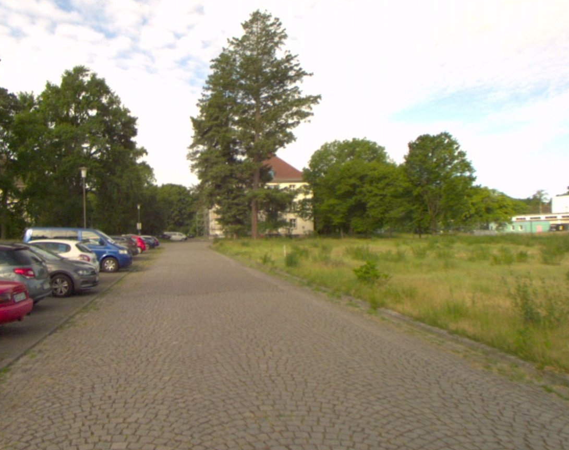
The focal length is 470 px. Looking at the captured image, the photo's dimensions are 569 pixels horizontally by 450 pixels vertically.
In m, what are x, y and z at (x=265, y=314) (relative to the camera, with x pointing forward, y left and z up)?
(9.62, 0.45, -1.78)

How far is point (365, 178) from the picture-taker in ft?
228

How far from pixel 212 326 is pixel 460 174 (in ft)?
163

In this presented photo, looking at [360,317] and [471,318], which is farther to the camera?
[360,317]

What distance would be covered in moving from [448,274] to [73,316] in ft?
37.9

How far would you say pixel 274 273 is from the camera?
19591 mm

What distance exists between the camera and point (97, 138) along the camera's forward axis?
62.7 meters

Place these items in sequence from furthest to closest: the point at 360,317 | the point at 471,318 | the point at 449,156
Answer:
the point at 449,156 > the point at 360,317 > the point at 471,318

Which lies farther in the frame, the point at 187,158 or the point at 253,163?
the point at 187,158

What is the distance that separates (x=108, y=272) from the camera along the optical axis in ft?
63.1

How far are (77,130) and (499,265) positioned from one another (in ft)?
188

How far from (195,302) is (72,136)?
57767 millimetres

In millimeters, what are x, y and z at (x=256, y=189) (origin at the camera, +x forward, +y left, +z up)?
(57842, 3786, 4191)

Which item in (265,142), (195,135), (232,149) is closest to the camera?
(265,142)

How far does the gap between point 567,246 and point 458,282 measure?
14.1m

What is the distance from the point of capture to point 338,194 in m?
73.7

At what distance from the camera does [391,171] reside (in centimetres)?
6587

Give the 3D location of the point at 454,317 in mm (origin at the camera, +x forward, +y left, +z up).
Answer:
(8504, -2637, -1519)

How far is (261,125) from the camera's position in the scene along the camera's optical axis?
60.4 m

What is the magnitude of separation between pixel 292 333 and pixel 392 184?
5835 centimetres

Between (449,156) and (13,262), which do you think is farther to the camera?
(449,156)

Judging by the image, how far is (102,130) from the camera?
63.9 metres

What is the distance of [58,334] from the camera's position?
7.62m
